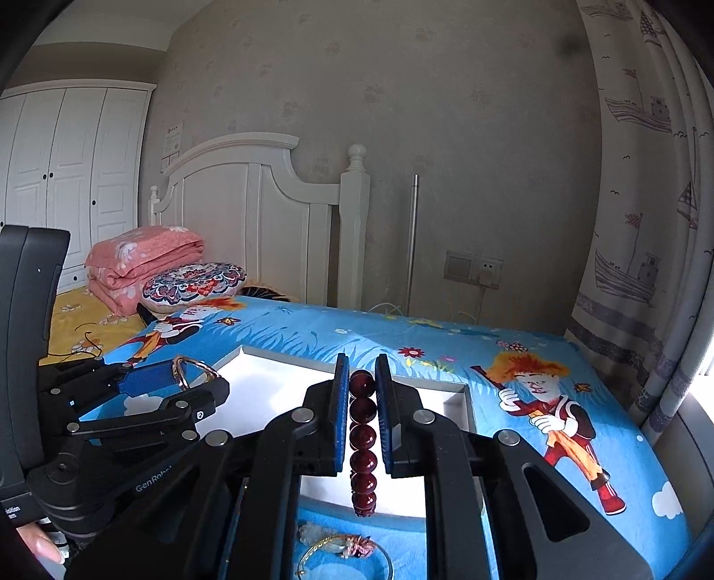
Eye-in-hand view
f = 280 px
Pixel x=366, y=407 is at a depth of 11.1 centimeters.
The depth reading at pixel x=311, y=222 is 91.3 centimeters.
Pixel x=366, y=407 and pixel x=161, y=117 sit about 230.8 centimeters from each other.
